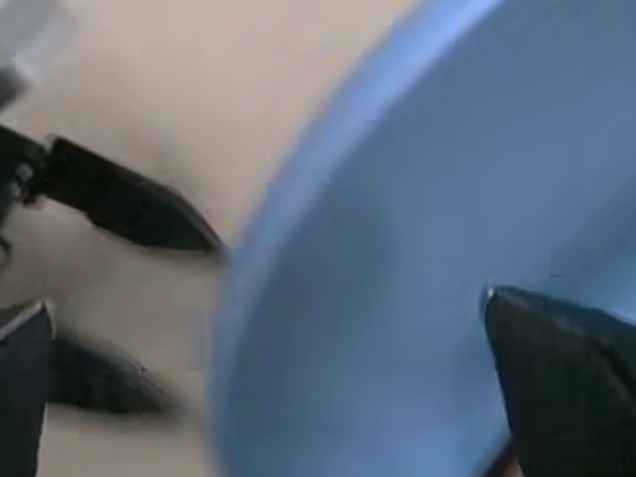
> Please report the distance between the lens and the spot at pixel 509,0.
10.8 cm
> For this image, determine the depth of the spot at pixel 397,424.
22.2 cm
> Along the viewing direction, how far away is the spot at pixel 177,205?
27.8 cm
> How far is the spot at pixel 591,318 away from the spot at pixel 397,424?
14.0 cm
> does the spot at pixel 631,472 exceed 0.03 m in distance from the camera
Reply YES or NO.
YES
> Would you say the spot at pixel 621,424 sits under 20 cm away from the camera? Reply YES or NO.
YES
